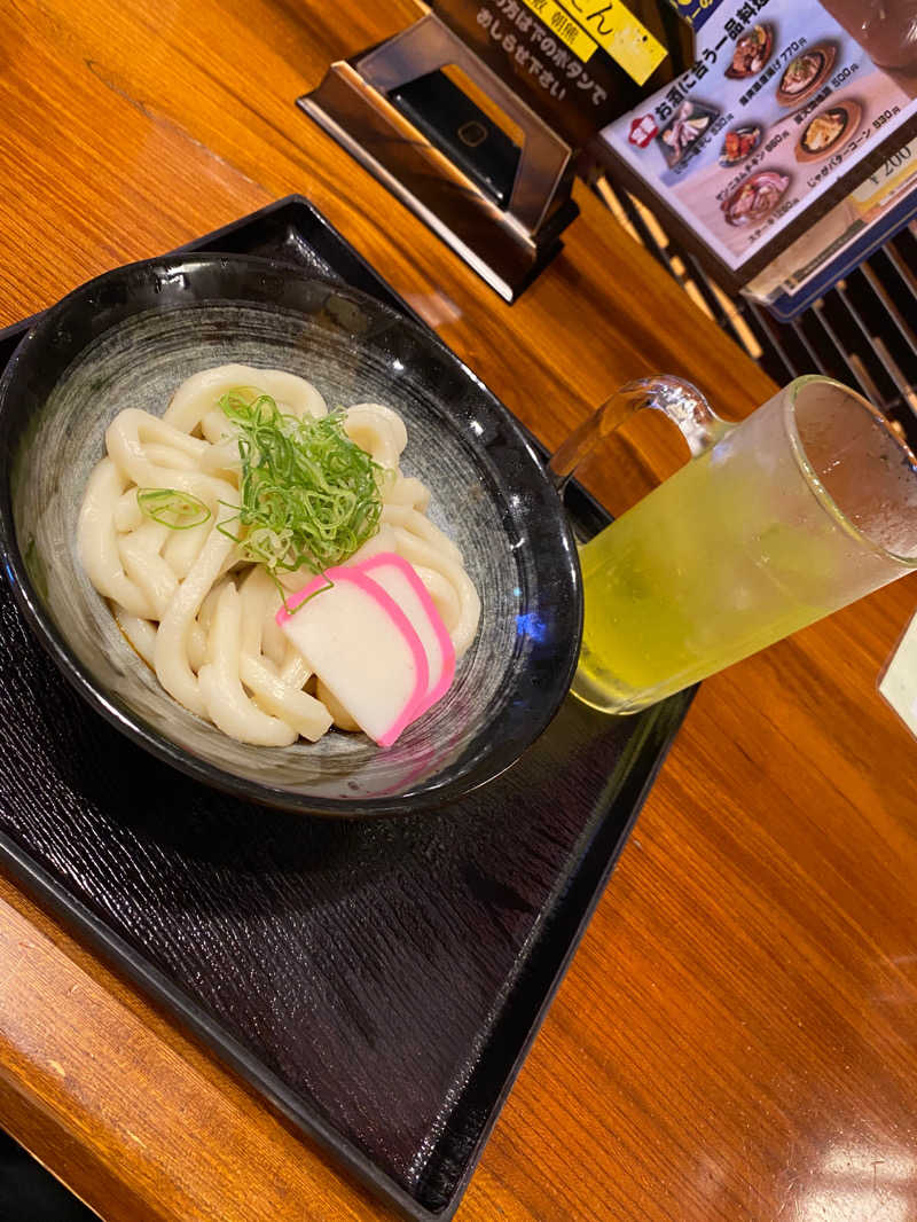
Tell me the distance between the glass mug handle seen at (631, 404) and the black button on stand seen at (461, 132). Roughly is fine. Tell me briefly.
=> approx 22 cm
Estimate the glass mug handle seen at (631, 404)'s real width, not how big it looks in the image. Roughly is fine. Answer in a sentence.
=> That'd be about 4 cm.
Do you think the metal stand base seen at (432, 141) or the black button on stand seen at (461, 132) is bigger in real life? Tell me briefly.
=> The metal stand base.
